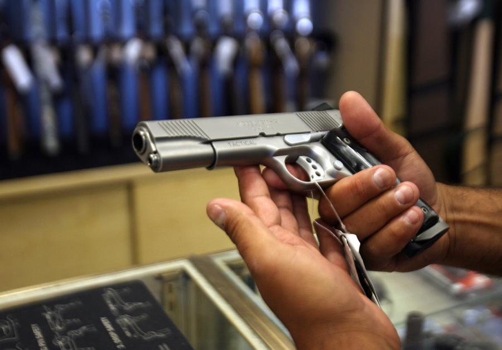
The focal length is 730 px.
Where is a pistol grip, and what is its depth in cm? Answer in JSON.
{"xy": [367, 161], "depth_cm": 55.7}
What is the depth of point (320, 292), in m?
0.47
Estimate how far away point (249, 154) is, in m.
0.53
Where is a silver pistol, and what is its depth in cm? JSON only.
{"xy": [270, 150], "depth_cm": 54.3}
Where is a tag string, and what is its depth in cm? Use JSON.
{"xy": [332, 208], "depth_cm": 55.7}
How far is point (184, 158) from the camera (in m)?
0.50
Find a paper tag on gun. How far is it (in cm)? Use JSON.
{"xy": [354, 260], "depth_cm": 52.9}
